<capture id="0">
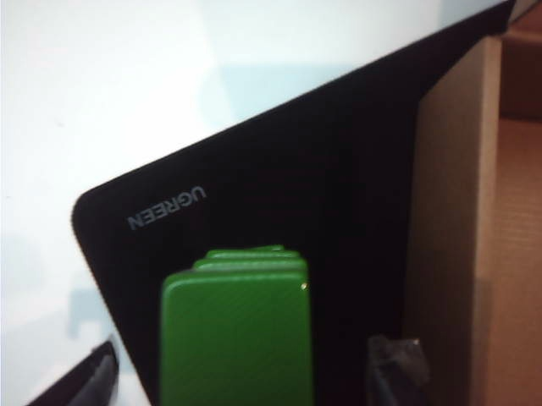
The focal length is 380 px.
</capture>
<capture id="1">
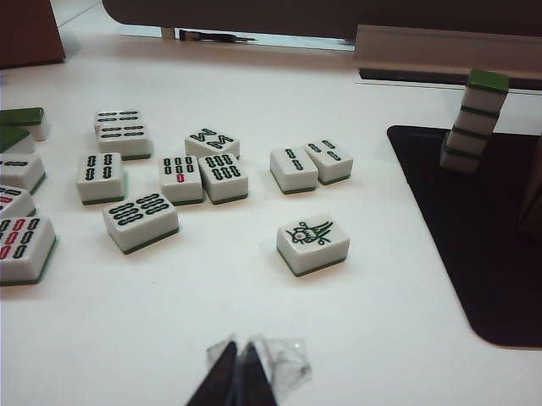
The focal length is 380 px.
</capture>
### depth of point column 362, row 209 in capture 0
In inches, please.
Approx. 7.0 inches.

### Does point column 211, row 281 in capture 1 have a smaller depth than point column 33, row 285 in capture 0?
No.

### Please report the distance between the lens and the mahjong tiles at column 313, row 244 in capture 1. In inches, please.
Approx. 10.4 inches.

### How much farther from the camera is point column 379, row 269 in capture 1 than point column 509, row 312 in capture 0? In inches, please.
4.2 inches.

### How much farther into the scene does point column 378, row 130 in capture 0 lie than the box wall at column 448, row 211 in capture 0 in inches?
Approx. 1.8 inches.

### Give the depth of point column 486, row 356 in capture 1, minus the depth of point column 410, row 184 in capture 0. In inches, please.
2.0 inches.

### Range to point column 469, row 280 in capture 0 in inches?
Approx. 4.6 inches.

